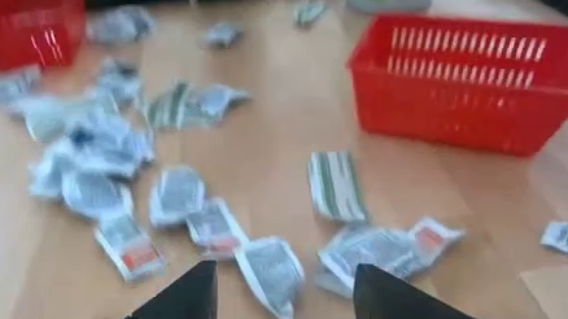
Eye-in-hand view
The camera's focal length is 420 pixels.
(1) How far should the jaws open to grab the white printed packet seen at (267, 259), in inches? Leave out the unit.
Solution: 1.2
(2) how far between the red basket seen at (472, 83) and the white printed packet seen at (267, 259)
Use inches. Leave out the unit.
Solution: 7.0
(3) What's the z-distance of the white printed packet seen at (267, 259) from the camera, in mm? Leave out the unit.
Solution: 242
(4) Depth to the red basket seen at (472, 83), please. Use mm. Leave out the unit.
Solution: 273
